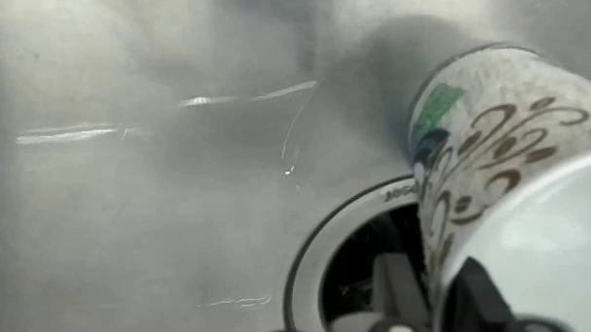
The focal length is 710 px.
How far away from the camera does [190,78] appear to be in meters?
0.245

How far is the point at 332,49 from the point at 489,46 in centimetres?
5.4

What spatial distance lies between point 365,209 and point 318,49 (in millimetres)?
64

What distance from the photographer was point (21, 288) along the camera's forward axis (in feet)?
0.888

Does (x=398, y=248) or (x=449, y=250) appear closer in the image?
(x=449, y=250)

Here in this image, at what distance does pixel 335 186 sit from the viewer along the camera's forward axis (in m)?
0.266

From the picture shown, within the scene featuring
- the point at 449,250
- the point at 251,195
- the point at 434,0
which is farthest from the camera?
the point at 251,195

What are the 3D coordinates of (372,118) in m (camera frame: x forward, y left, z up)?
(0.256, -0.027, 0.016)

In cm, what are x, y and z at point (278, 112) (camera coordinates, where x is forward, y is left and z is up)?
(25.2, 0.6, 1.9)

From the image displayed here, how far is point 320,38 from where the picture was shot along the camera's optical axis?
9.58 inches

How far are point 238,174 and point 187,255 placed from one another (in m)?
0.039

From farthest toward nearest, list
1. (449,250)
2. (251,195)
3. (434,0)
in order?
1. (251,195)
2. (434,0)
3. (449,250)

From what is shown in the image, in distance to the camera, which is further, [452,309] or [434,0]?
[434,0]

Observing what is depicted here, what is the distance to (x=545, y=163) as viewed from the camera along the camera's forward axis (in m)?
0.151

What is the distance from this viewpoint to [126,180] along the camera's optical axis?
0.257m

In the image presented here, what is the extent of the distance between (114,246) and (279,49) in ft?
0.316

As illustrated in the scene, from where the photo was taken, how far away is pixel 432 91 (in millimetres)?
236

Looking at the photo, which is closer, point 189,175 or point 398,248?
point 189,175

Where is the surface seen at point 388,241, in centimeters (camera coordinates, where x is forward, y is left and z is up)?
(27.9, -3.7, -3.0)

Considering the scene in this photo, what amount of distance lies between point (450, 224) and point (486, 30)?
0.354 ft

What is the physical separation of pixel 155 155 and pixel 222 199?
2.9 cm

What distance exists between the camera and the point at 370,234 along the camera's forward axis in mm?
277

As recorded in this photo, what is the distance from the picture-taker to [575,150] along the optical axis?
0.491 feet
